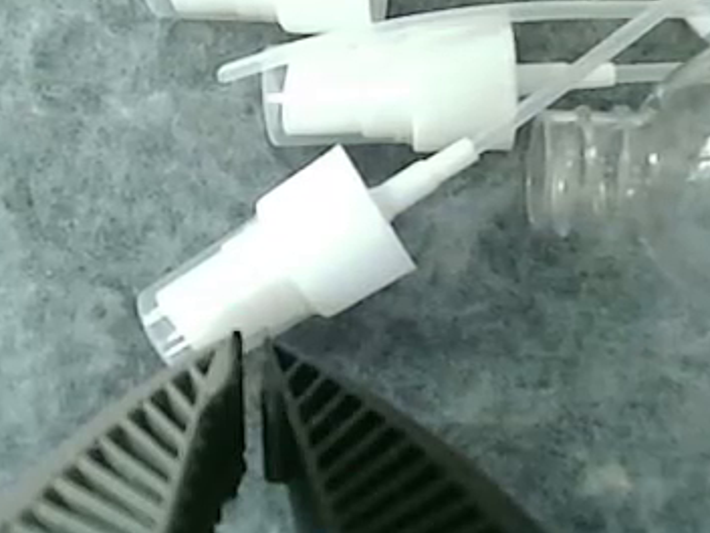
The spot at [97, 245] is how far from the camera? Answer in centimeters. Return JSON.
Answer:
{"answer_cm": 15.1}
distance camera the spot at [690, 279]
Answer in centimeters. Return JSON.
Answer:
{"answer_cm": 14.5}
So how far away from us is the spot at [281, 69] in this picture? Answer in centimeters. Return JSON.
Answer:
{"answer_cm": 14.5}
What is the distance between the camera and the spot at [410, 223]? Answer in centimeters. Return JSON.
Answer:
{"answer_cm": 15.0}
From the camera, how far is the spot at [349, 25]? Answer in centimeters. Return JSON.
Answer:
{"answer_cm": 14.1}
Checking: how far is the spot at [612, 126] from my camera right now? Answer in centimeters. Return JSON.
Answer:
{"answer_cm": 14.3}
